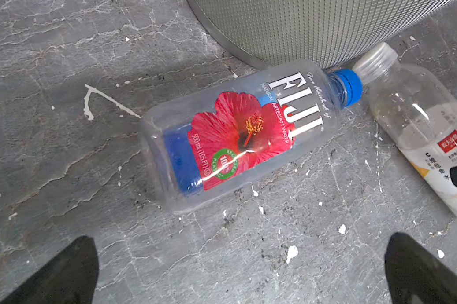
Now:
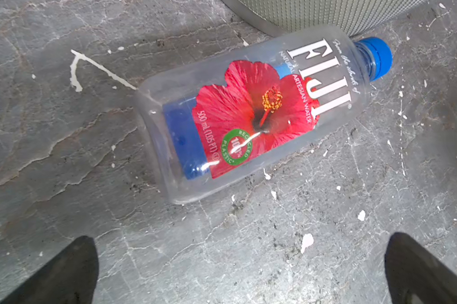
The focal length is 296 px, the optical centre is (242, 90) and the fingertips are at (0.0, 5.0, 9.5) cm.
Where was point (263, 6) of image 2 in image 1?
[249, 44]
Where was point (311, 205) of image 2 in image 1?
[295, 219]
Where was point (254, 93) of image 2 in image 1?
[239, 118]
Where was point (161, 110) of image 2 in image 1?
[161, 134]
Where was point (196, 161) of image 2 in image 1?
[191, 177]
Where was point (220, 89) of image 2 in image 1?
[211, 116]
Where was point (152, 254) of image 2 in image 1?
[152, 263]
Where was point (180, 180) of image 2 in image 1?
[178, 194]
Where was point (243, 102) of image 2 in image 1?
[231, 126]
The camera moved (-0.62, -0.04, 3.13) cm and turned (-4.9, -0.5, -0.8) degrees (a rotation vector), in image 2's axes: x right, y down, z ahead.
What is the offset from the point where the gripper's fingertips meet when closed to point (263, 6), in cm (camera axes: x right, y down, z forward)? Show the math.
Same point in image 1: (249, 44)
Lens distortion: small, but non-square pixels can throw off triangulation
Depth by eye ≈ 21.3 cm
Right of the camera ≈ 1.5 cm
Down from the camera ≈ -5.7 cm
From the fingertips = (right, down, depth) - fingertips = (1.5, -5.7, 21.3) - (0.0, 5.0, 9.5) = (1.5, -10.7, 11.8) cm
Would closing now pinch that exact spot? no
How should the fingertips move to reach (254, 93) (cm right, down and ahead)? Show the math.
Same point in image 1: (239, 118)
Lens distortion: small
With the camera's turn undone = (239, 118) rotated by (4.9, 0.5, 0.8) degrees = (241, 93)
Parallax in x = 241 - 254 = -13 px
Pixels from centre = 241 - 242 = -1 px
Depth = (focal length × move right - pixels from centre × move ahead) / parallax = (296 × (-0.62) - (-1) × 3.13) / (-13) = (-183.52 - (-3.13)) / (-13) = -180.39 / (-13) = 13.9 cm
Right of the camera = (x - centre x) × depth / focal length = (254 - 242) × 13.9 / 296 = 0.6 cm
Down from the camera = (y - centre y) × depth / focal length = (93 - 90) × 13.9 / 296 = 0.1 cm
From the fingertips = (right, down, depth) - fingertips = (0.6, 0.1, 13.9) - (0.0, 5.0, 9.5) = (0.6, -4.9, 4.4) cm
Would closing now pinch that exact spot? no
